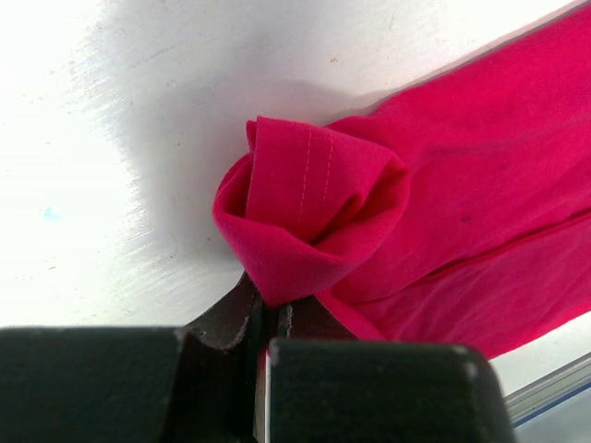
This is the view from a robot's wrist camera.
Which is the more distant of the surface at column 559, row 70 and the surface at column 38, row 195? Tell me briefly. The surface at column 559, row 70, it's more distant.
Which is the more distant of the surface at column 443, row 210 and the surface at column 60, row 49? Tell me briefly. The surface at column 443, row 210, it's more distant.
Which is the more distant of the surface at column 508, row 343 and the surface at column 143, row 324? Tell me briefly. The surface at column 508, row 343, it's more distant.
What depth would a depth sensor at the camera report for the surface at column 97, row 307? Answer in millimetres. No need to be exact. Tell me briefly. 142 millimetres, roughly.
